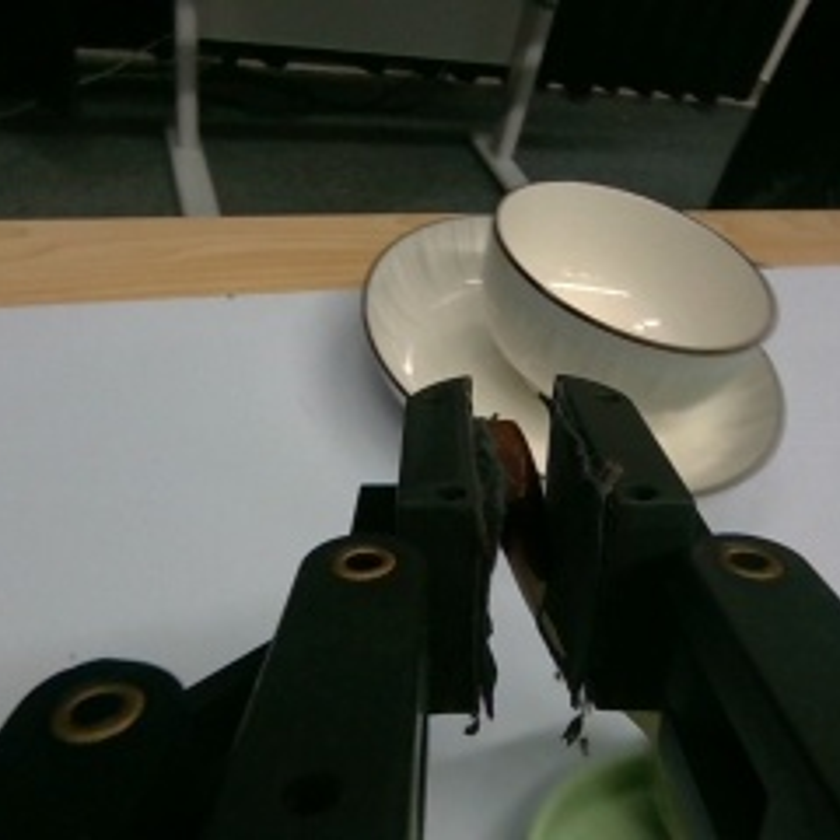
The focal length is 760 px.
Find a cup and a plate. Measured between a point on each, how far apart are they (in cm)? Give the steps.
Cup: pixel (628, 306), depth ≈ 33.6 cm
Plate: pixel (715, 432), depth ≈ 31.6 cm
Difference in the image plane ≈ 6.4 cm
Depth difference = 33.6 − 31.6 = 2.0 cm
Straight-line distance = √(difference in the image plane² + depth difference²) = √(6.4² + 2.0²) = 6.7 cm
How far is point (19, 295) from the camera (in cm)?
34.0
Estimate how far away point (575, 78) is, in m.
2.32
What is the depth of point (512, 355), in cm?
29.0
